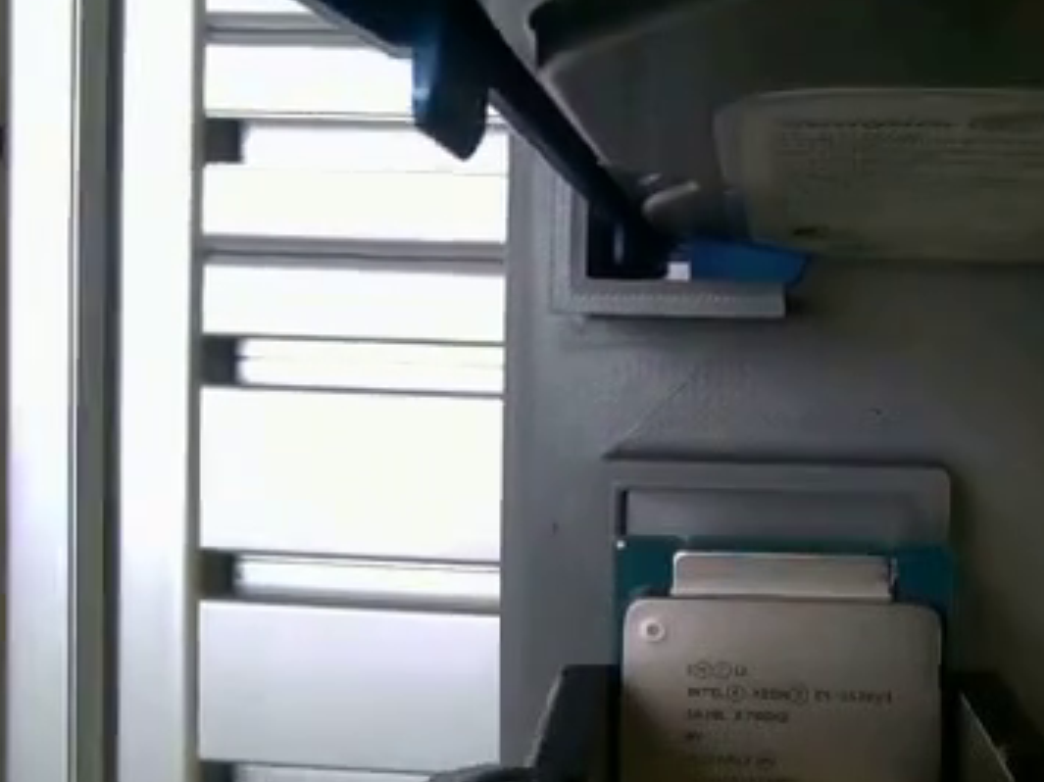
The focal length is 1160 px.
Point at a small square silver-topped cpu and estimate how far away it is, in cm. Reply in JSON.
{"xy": [783, 718], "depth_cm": 14.3}
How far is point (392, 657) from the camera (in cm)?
20.8
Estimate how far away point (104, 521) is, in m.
0.210
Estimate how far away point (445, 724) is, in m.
0.207
